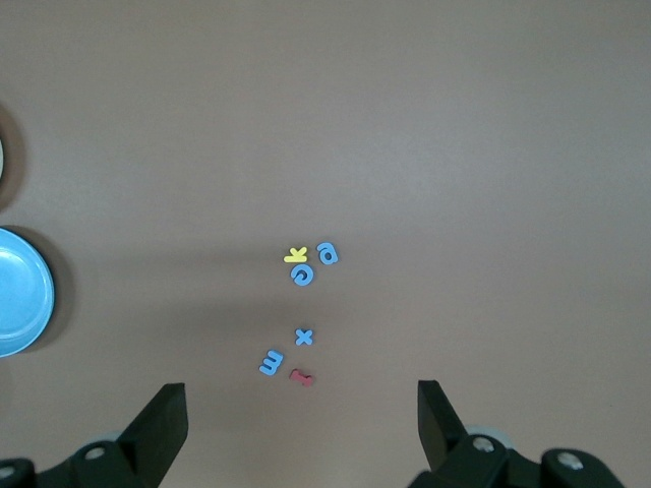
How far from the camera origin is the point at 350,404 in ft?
1.992

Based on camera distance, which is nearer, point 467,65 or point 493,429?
point 467,65

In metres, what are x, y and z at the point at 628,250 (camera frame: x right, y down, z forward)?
(0.444, 0.007, 0.576)

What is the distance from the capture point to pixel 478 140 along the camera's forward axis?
56.5 centimetres

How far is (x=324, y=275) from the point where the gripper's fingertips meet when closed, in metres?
0.424

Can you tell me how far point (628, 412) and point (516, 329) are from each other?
220 millimetres

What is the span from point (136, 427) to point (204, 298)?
496mm

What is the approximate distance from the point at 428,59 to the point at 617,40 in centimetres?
26.5

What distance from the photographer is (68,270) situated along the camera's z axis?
1.949 ft

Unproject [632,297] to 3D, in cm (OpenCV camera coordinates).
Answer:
(45.6, 7.7, 58.3)

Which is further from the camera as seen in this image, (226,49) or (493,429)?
(493,429)

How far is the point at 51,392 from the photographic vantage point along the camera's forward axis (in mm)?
614

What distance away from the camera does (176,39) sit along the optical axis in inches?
21.99

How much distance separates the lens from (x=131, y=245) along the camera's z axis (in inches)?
23.18

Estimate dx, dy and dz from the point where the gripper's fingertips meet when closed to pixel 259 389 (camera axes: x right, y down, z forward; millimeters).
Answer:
(-94, 164, 444)

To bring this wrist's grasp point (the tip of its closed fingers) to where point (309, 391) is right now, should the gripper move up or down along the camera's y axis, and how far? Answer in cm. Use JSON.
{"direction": "down", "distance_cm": 16.6}

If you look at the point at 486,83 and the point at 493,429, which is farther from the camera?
the point at 493,429

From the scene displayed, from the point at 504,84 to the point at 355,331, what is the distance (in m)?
0.418

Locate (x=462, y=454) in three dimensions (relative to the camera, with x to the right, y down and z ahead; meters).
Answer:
(0.035, 0.054, 0.101)

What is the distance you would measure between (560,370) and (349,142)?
47.1 centimetres

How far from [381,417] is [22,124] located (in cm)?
69.5

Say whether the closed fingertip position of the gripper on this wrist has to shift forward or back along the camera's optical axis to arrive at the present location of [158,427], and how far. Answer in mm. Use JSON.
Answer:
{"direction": "back", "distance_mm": 40}

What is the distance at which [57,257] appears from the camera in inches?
23.32

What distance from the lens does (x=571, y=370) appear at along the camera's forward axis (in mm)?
595

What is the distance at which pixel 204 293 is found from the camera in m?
0.594
